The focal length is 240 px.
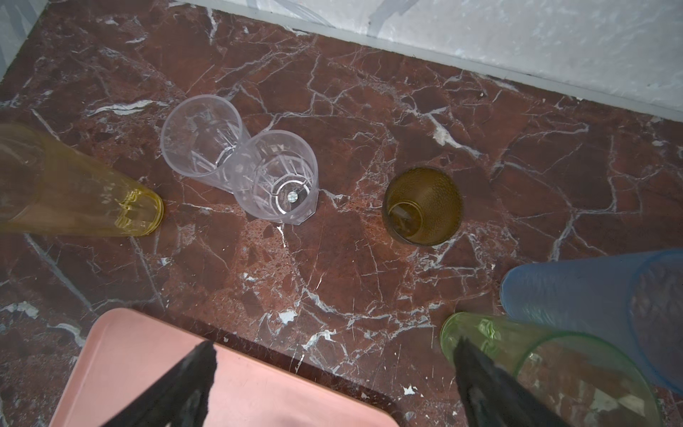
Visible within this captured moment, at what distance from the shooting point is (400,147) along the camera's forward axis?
32.3 centimetres

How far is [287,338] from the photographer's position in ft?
0.938

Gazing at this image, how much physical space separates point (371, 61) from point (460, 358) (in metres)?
0.367

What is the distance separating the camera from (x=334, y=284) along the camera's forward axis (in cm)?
29.5

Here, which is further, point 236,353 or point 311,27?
point 311,27

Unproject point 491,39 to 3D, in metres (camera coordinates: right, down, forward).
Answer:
(0.216, -0.223, 0.327)

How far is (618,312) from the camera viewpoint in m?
0.152

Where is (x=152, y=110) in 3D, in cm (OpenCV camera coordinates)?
(-26.4, -14.5, 35.6)

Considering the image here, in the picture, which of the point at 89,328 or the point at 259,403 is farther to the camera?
the point at 89,328

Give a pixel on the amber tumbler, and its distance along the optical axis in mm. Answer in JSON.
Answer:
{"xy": [423, 207], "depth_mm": 298}

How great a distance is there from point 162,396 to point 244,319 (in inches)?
9.57

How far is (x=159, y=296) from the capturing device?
0.304m

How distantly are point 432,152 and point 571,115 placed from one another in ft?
0.620

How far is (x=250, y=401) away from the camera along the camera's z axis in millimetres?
272

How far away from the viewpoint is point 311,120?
33.8 cm

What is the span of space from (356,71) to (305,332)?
336 millimetres

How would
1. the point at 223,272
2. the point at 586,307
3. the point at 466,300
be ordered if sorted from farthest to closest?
the point at 223,272 > the point at 466,300 > the point at 586,307

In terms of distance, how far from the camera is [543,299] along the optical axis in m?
0.217
